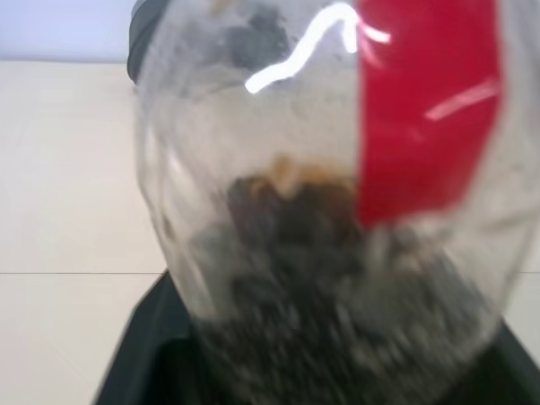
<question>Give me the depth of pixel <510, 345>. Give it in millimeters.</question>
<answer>Around 68 millimeters.</answer>
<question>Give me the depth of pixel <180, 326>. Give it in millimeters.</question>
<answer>Around 64 millimeters.</answer>
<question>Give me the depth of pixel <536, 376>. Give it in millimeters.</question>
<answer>Around 63 millimeters.</answer>
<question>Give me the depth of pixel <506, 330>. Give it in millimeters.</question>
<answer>Around 72 millimeters.</answer>
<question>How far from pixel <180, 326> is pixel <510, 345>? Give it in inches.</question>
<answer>Best guess: 2.5 inches.</answer>
